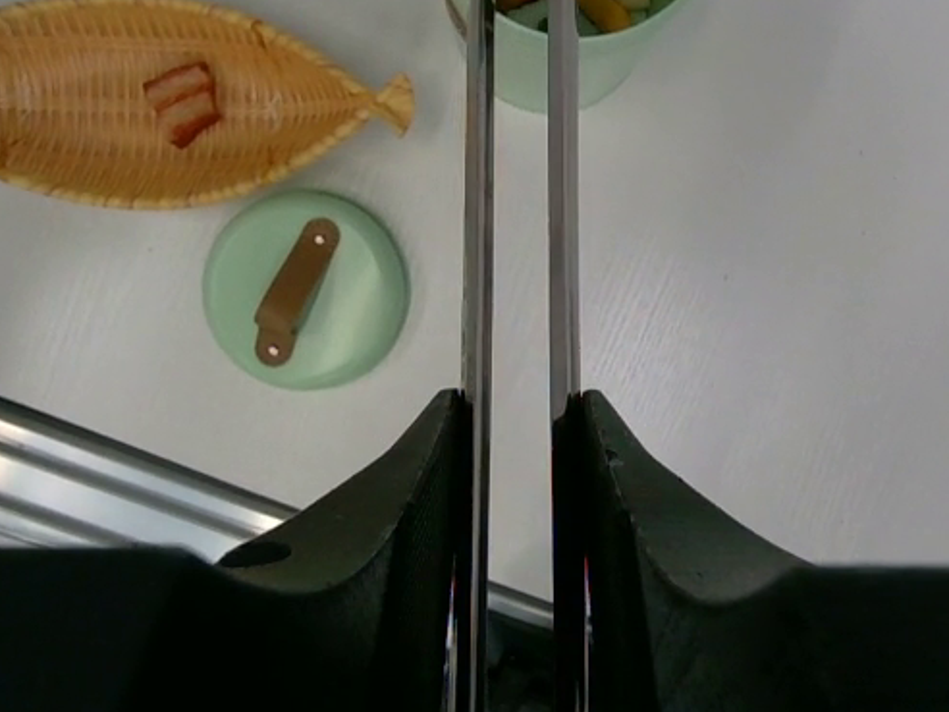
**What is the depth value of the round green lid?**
Roughly 39.9 cm.

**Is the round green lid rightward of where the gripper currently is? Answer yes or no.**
No.

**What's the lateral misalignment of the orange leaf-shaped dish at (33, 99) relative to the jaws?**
Left 26.2 cm.

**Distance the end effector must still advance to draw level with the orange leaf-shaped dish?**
Roughly 25.3 cm.

